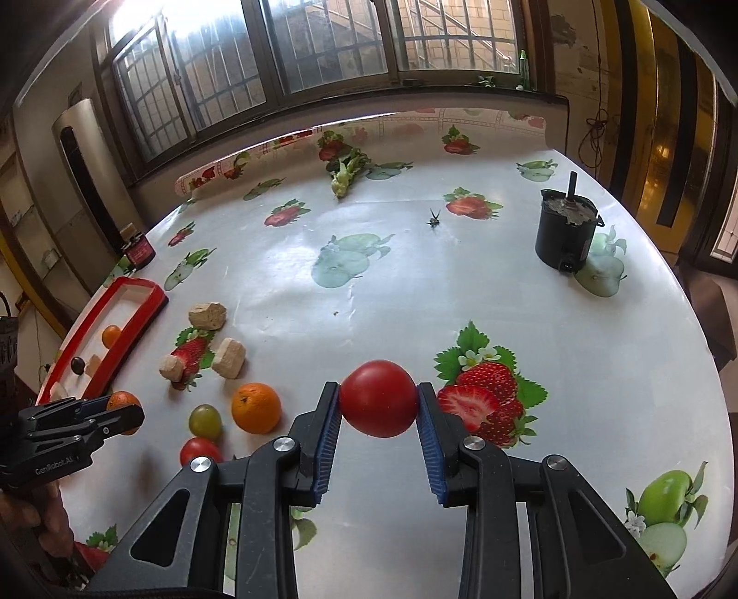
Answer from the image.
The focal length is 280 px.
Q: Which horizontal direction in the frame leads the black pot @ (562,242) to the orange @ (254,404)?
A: Left
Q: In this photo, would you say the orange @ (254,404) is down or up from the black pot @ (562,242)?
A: Down
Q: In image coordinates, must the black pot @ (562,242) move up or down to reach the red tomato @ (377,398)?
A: Down
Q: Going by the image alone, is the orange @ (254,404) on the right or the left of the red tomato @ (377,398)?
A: Left
